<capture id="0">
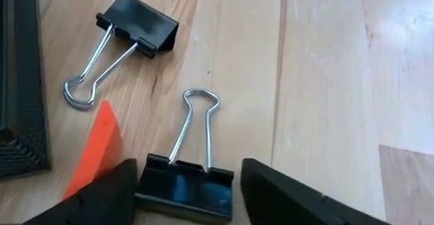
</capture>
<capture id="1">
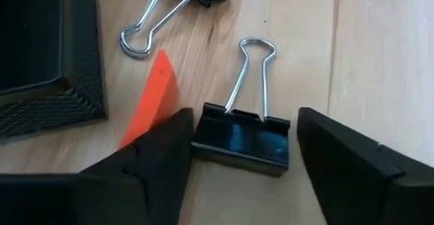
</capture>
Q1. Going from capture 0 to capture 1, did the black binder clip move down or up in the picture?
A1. up

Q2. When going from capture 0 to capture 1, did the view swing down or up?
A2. down

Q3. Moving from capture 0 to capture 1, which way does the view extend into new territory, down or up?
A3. down

